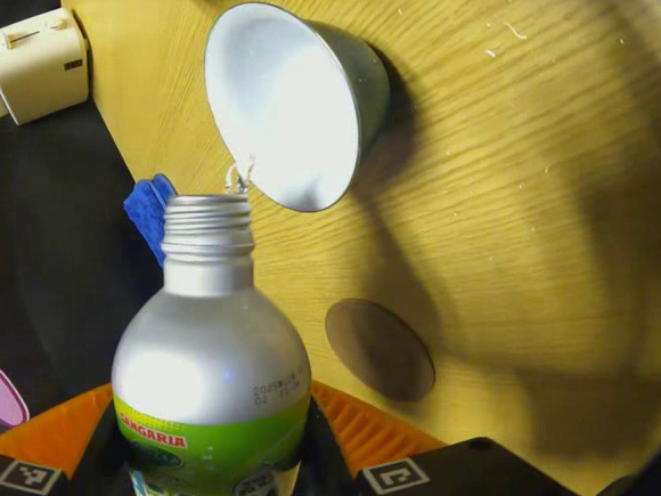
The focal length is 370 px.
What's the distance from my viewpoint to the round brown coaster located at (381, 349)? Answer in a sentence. The camera's distance to the round brown coaster located at (381, 349) comes out to 10.0 in.
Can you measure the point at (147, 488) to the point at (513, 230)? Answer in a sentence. Between the point at (147, 488) and the point at (513, 230), the distance is 6.8 in.
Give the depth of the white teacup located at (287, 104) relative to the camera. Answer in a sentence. Relative to the camera, the white teacup located at (287, 104) sits at a depth of 5.4 in.
